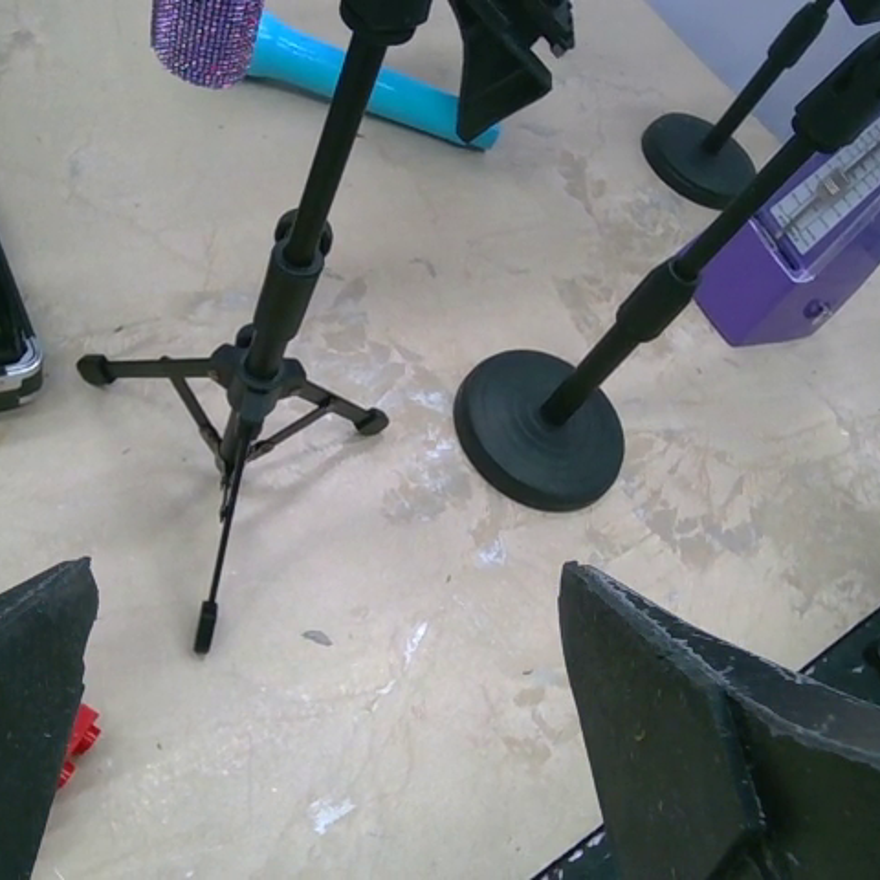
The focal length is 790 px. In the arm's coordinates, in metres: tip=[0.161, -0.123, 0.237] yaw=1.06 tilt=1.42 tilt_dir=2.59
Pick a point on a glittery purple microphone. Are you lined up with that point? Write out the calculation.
Glittery purple microphone: pixel (219, 44)
Going straight down, the gripper lands at: (196, 784)
Offset right in the image ≈ -0.040 m (measured in the arm's xy plane; from this camera angle, the point appears right of the landing spot)
Offset up in the image ≈ 0.216 m
Image right, in the arm's axes = (cos(yaw), sin(yaw)) = (cos(1.06), sin(1.06)) = (0.489, 0.872)
Image up, in the arm's axes = (-sin(yaw), cos(yaw)) = (-0.872, 0.489)
Move = offset right · image right + offset up · image up = -0.040 · (0.489, 0.872) + 0.216 · (-0.872, 0.489) = (-0.208, 0.071) m
New position = tip + move = (0.161, -0.123) + (-0.208, 0.071) = (-0.047, -0.052) m
Length of the move = √((-0.208)² + 0.071²) = 0.220 m
Lined up (within 0.02 m)? 0.220 ≥ 0.02, so no
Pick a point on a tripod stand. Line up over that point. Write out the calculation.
Tripod stand: pixel (252, 367)
Going straight down, the gripper lands at: (196, 784)
Offset right in the image ≈ -0.006 m (measured in the arm's xy plane; from this camera angle, the point appears right of the landing spot)
Offset up in the image ≈ 0.143 m
Image right, in the arm's axes = (cos(yaw), sin(yaw)) = (cos(1.06), sin(1.06)) = (0.489, 0.872)
Image up, in the arm's axes = (-sin(yaw), cos(yaw)) = (-0.872, 0.489)
Move = offset right · image right + offset up · image up = -0.006 · (0.489, 0.872) + 0.143 · (-0.872, 0.489) = (-0.128, 0.065) m
New position = tip + move = (0.161, -0.123) + (-0.128, 0.065) = (0.033, -0.058) m
Length of the move = √((-0.128)² + 0.065²) = 0.144 m
Lined up before the move (within 0.02 m)? 0.144 ≥ 0.02, so no
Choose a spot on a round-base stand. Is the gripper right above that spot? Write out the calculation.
Round-base stand: pixel (549, 462)
Going straight down, the gripper lands at: (196, 784)
Offset right in the image ≈ 0.181 m
Offset up in the image ≈ 0.183 m
Image right, in the arm's axes = (cos(yaw), sin(yaw)) = (cos(1.06), sin(1.06)) = (0.489, 0.872)
Image up, in the arm's axes = (-sin(yaw), cos(yaw)) = (-0.872, 0.489)
Move = offset right · image right + offset up · image up = 0.181 · (0.489, 0.872) + 0.183 · (-0.872, 0.489) = (-0.071, 0.247) m
New position = tip + move = (0.161, -0.123) + (-0.071, 0.247) = (0.090, 0.124) m
Length of the move = √((-0.071)² + 0.247²) = 0.257 m
Lined up (within 0.02 m)? 0.257 ≥ 0.02, so no
